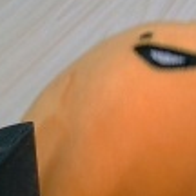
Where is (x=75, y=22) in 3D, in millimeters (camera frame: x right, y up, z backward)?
(-17, 62, -336)

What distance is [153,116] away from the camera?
0.323ft

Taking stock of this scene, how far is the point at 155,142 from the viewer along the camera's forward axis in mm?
97

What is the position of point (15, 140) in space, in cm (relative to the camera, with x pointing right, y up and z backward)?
(-1.7, -0.9, -8.6)

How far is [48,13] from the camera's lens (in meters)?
0.35

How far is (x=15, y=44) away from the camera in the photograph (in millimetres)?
334

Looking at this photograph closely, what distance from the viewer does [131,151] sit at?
0.320 feet

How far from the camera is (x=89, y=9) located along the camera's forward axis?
34.3cm

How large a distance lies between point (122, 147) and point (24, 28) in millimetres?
266

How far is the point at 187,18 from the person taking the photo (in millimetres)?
309

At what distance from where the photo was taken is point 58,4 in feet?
1.17
